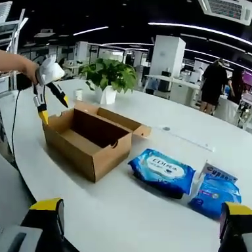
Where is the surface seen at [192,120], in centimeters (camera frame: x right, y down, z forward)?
(43.0, -4.2, 82.8)

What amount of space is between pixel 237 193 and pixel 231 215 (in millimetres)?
286

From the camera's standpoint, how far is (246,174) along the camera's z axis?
1.216 ft

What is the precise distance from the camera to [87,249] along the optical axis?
174 mm

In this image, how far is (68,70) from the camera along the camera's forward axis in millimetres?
5454

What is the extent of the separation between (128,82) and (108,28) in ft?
17.83

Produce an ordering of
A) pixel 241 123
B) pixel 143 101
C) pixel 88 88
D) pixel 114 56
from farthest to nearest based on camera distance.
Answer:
pixel 114 56 > pixel 241 123 > pixel 88 88 > pixel 143 101

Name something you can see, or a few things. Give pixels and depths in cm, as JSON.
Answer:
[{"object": "white table", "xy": [124, 224], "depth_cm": 23.4}, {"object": "potted plant", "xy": [103, 77], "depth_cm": 77.4}]

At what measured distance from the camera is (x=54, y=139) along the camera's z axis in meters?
0.40

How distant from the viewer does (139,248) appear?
0.608 feet

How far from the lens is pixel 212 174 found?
0.986 feet

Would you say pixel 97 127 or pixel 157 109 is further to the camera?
pixel 157 109

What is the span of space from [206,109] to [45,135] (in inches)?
116.32

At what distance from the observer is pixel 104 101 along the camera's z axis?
2.947 feet

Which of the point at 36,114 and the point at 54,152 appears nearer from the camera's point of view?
the point at 54,152

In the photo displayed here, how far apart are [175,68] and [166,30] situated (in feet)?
5.53

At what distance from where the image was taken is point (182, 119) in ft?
2.71

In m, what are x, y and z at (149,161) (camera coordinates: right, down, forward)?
(0.066, 0.099, 0.371)
